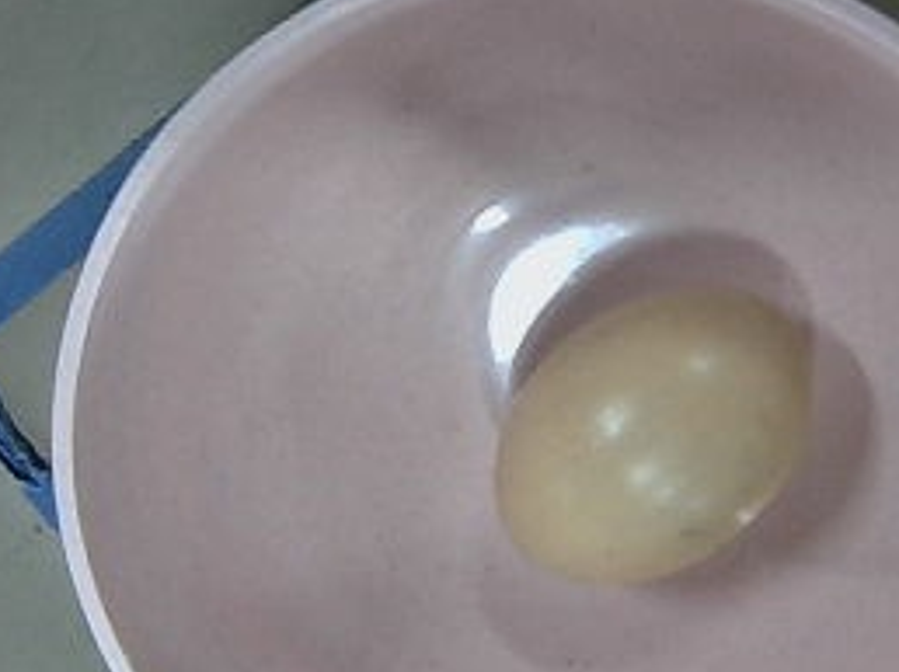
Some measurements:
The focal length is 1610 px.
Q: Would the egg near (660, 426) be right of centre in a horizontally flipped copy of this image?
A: No.
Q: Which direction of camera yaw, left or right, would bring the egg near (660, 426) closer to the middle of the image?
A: Right.
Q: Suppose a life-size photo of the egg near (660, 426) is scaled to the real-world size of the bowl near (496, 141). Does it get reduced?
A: No.
